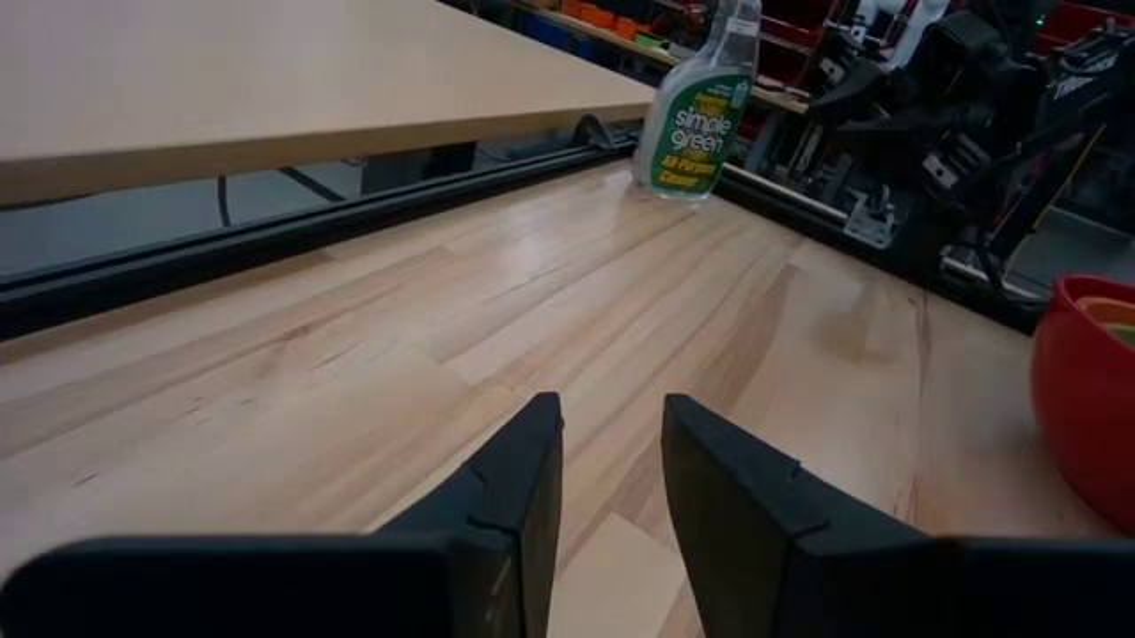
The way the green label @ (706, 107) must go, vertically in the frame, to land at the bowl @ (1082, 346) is down.
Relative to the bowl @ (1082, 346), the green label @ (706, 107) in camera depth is farther.
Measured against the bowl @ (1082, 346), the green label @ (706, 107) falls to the left in the image.
